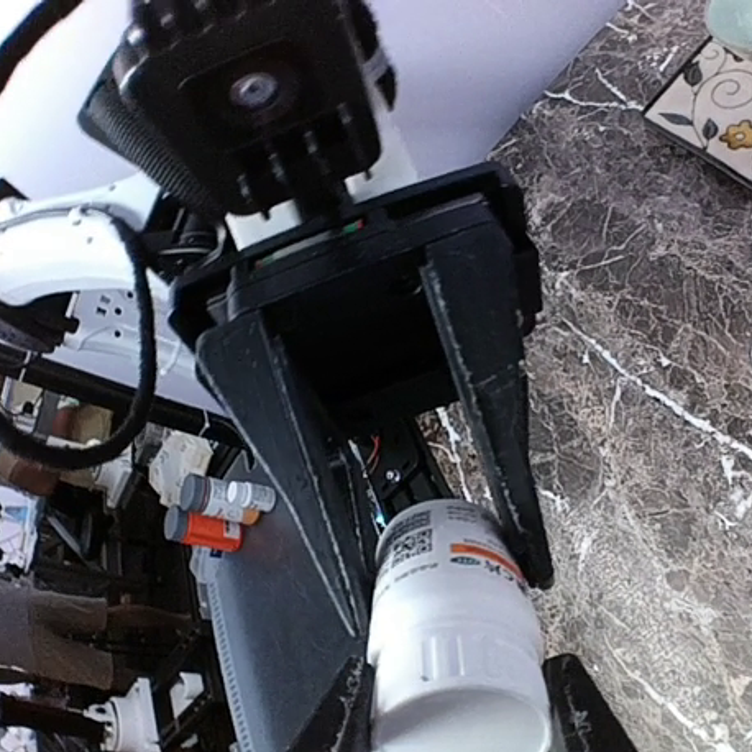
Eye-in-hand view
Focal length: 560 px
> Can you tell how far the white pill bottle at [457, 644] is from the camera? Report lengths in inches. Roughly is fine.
3 in
